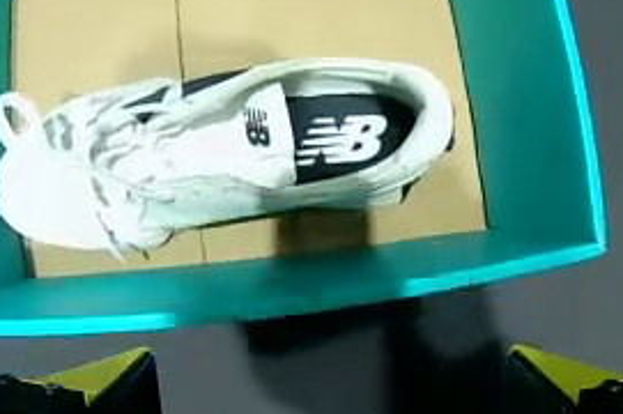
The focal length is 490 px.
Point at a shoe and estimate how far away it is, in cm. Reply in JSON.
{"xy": [134, 164], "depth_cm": 25.1}
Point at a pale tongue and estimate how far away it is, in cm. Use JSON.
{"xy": [247, 146], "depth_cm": 24.2}
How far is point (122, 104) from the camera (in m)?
0.26
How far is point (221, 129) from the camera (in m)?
0.24
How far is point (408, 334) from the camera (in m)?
0.35
